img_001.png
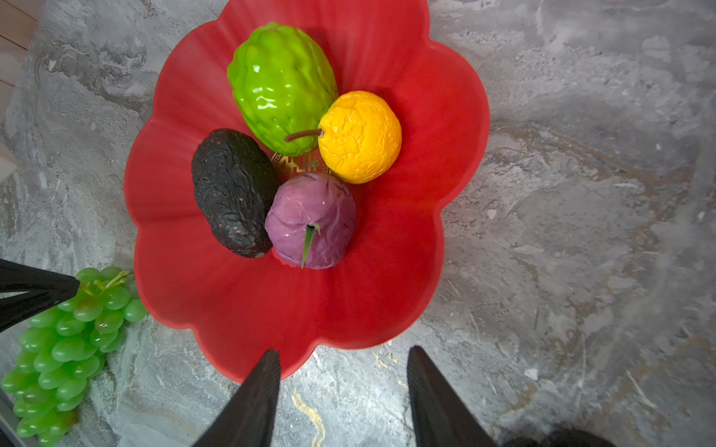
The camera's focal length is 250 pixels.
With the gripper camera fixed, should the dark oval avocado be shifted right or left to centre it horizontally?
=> right
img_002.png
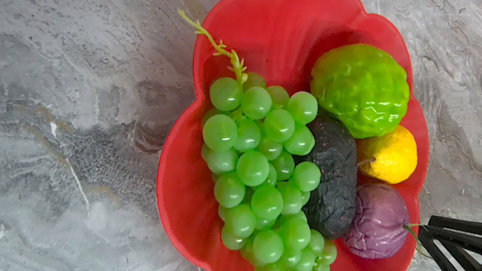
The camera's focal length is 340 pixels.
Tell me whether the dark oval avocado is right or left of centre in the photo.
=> right
